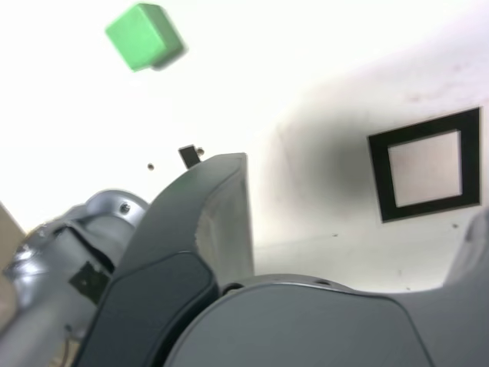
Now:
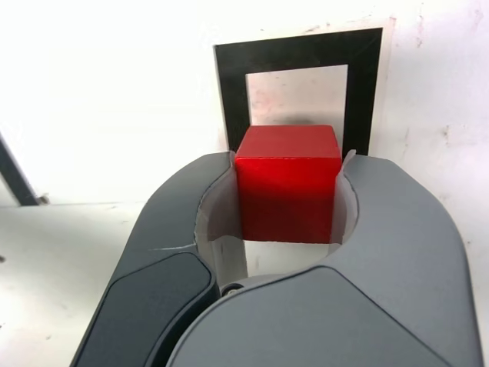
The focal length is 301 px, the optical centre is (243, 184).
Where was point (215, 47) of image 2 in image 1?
[368, 137]
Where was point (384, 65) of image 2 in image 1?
[486, 128]
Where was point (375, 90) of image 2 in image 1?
[481, 143]
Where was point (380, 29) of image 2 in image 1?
[480, 108]
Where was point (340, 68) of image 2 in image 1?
[453, 134]
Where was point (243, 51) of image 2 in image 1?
[386, 136]
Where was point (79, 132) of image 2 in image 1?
[274, 199]
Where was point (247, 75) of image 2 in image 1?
[389, 149]
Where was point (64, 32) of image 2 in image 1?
[272, 144]
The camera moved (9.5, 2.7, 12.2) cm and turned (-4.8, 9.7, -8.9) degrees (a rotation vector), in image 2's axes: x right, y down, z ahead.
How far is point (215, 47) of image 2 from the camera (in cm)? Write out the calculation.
Match in image 1: (368, 137)
Lens distortion: small
Without the rotation = (368, 137) rotated by (4.8, -9.7, 8.9) degrees = (320, 130)
Parallax in x = 320 - 215 = 105 px
Pixels from centre = 320 - 243 = 77 px
Depth = (focal length * move right - pixels from centre * move ahead) / parallax = (301 * 9.5 - 77 * 12.2) / 105 = (2859.5 - 939.4) / 105 = 1920.1 / 105 = 18.3 cm
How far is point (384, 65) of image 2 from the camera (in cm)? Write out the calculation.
Match in image 1: (486, 128)
Lens distortion: small
Without the rotation = (486, 128) rotated by (4.8, -9.7, 8.9) degrees = (421, 140)
Parallax in y = 140 - 65 = 75 px
Pixels from centre = 140 - 184 = -44 px
Depth = (focal length * move down - pixels from centre * move ahead) / parallax = (301 * 2.7 - (-44) * 12.2) / 75 = (812.7 - (-536.8)) / 75 = 1349.5 / 75 = 18.0 cm
